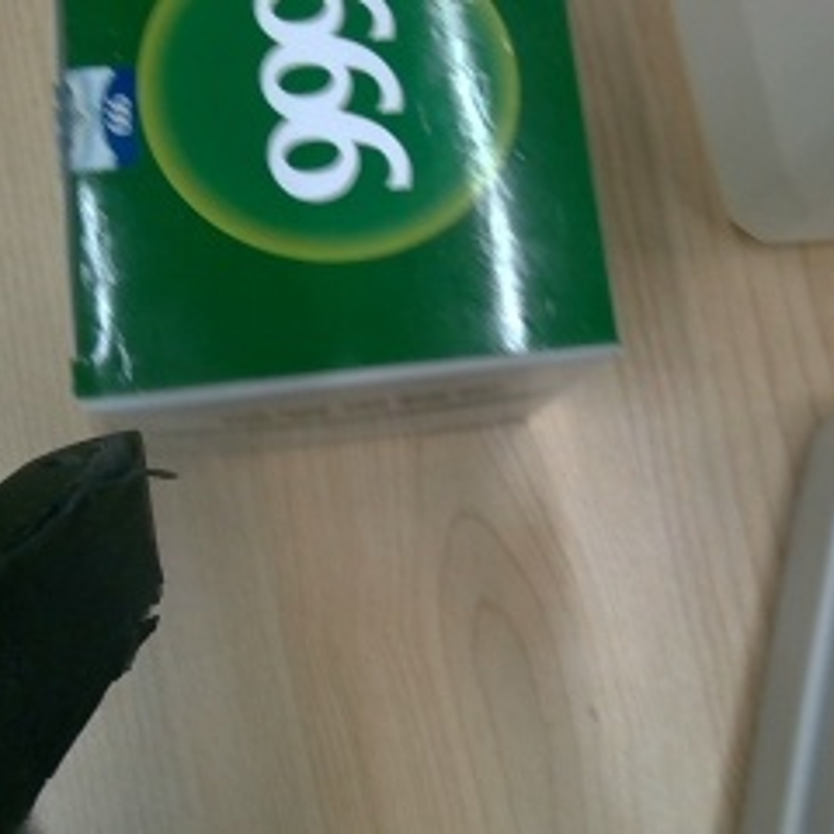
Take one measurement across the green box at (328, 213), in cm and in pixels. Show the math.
Real size ≈ 7.5 cm
Opposite edges: (71, 213), (595, 213)
Apparent size = 595 - 71 = 524 px
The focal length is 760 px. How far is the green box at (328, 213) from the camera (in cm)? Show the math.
Depth = focal length × real size / apparent size = 760 × 7.5 / 524 = 10.9 cm
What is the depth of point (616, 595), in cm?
17.7
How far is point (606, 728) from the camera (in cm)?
17.2
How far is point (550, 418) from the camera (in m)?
0.181
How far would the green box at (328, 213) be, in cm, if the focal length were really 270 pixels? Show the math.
Depth = focal length × real size / apparent size = 270 × 7.5 / 524 = 3.9 cm
